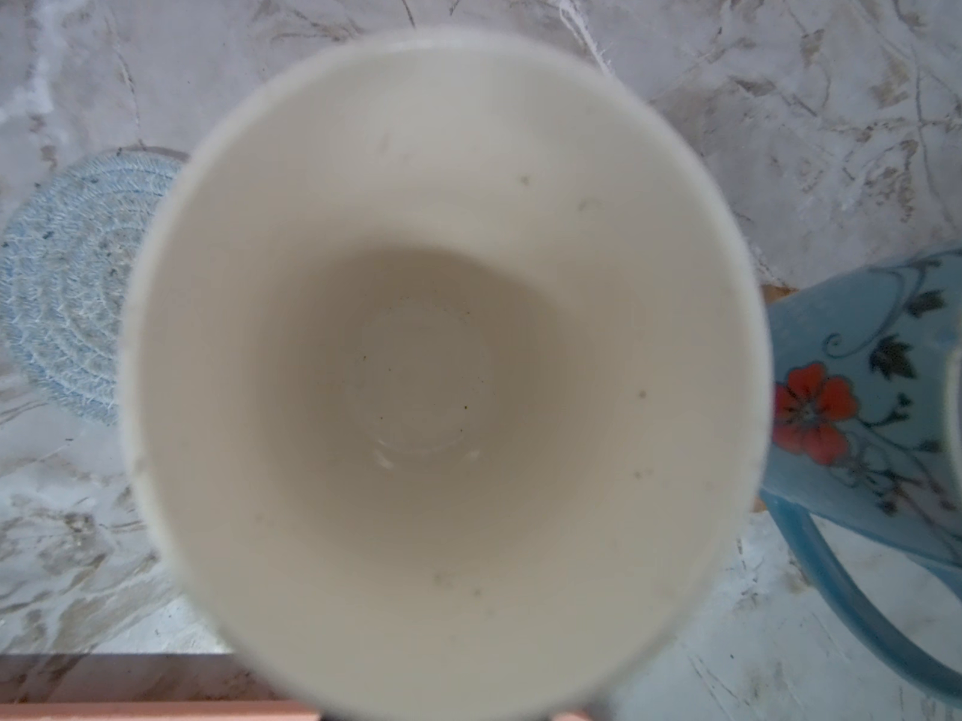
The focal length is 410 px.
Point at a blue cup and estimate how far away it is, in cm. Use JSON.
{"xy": [896, 341], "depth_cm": 9.4}
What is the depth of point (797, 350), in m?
0.119
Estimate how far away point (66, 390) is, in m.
0.160
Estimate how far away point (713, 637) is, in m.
0.192
